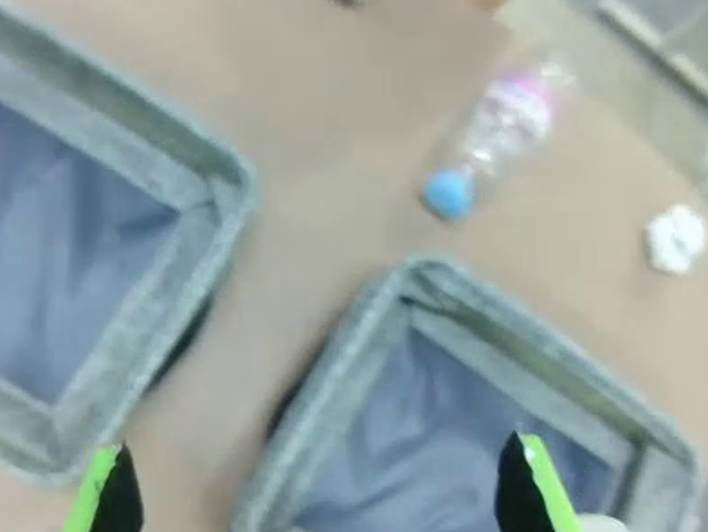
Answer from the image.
Can you tell how far the surface at (463, 85) is from the camera in centimetres? No need to be exact.
~52cm
From the camera, how far is the surface at (350, 509) in centimetres? No need to be exact.
~42cm
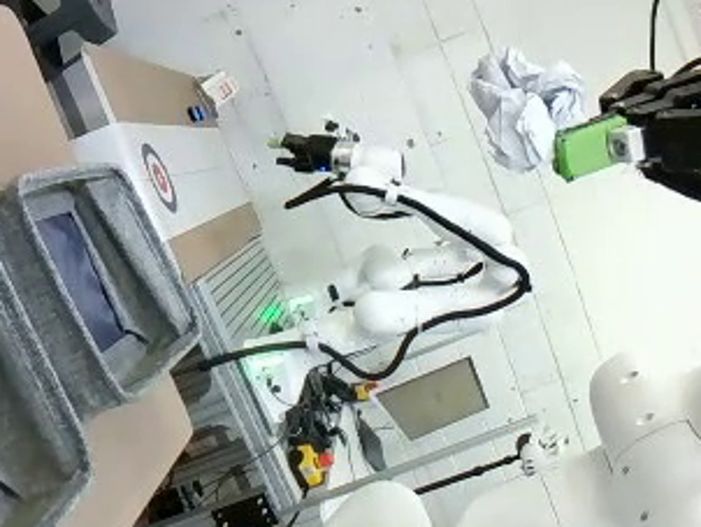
Can you tell how far the surface at (217, 61) is from the camera in centimetres? No need to be exact.
~364cm
From the camera, how far is the surface at (456, 163) in centimetres? No need to be exact.
~363cm
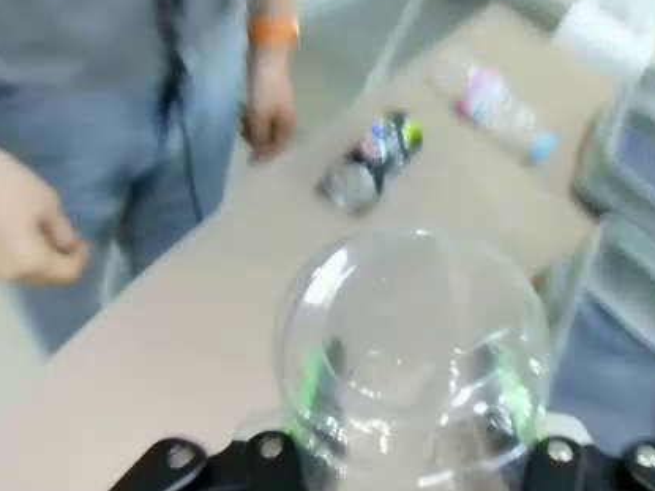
Can you tell how far the surface at (78, 439) is from the camera in centimetres? No need to be exact.
~34cm
From the camera, how far is the surface at (636, 147) in centimetres? No need to be exact.
~74cm
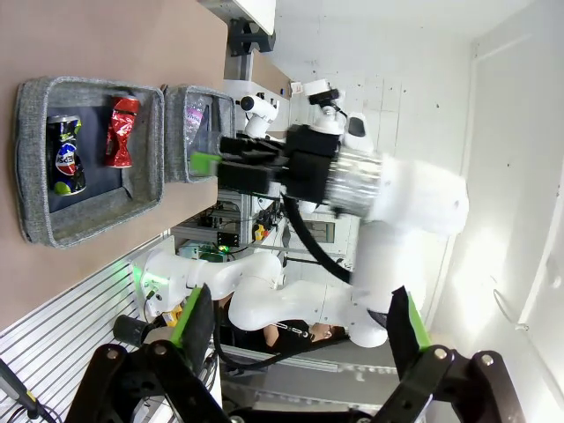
Can you tell how far the surface at (256, 94) is from the camera in centimetres? No need to be exact.
~177cm
From the camera, how far is the surface at (354, 358) in centimetres? No need to be exact.
~358cm
